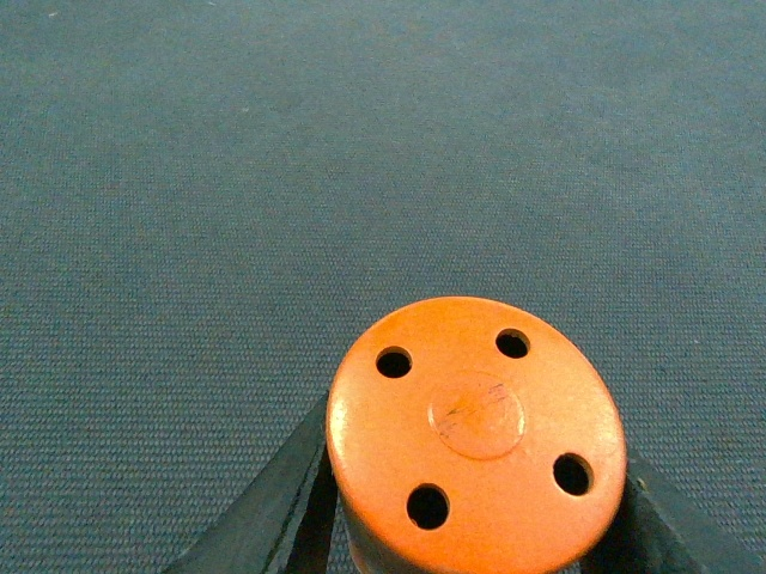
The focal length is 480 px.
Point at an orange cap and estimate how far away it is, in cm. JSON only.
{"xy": [475, 438], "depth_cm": 7.0}
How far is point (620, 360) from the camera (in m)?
0.171
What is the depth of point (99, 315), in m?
0.172
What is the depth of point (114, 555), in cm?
12.6
